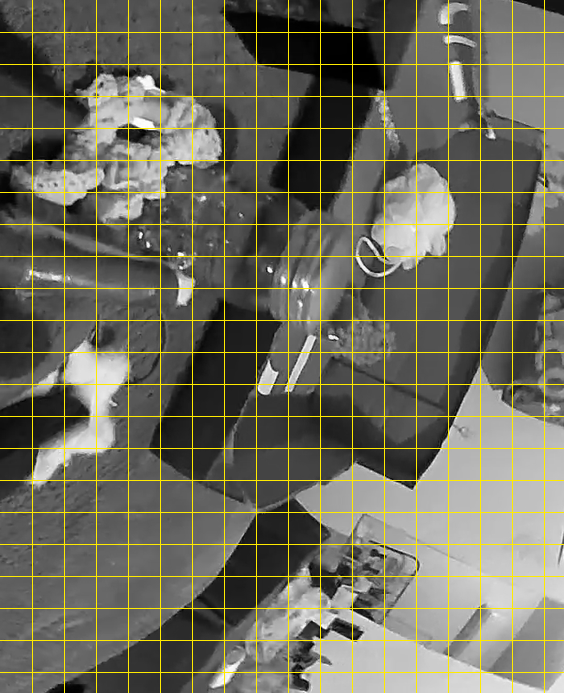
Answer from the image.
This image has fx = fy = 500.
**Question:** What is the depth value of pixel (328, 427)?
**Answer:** about 484 millimeters

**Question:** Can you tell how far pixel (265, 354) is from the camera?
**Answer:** about 232 millimeters

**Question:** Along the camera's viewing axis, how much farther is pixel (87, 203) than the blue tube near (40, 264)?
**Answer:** about 23 millimeters

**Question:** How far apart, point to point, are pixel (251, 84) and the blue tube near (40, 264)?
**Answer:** about 142 millimeters

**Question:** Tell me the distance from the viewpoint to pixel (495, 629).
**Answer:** about 3443 millimeters

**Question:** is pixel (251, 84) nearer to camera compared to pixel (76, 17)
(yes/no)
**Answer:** no

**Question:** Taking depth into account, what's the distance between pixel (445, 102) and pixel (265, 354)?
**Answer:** about 328 millimeters

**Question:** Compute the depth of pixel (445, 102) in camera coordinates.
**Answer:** about 404 millimeters

